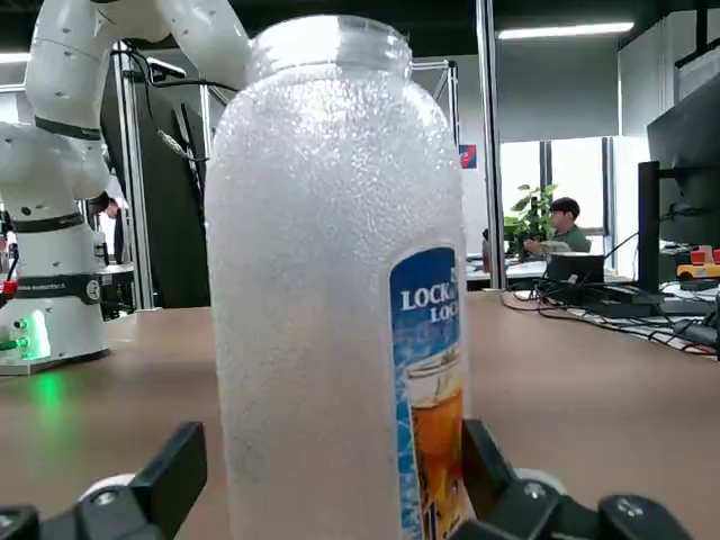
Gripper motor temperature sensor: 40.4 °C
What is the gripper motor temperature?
40.4 °C
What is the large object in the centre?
It is a clear, frosty-looking plastic bottle with no cap.
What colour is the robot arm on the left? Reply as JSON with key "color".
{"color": "white"}
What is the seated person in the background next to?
The person is next to a green leafy plant.
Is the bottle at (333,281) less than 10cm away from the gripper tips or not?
yes
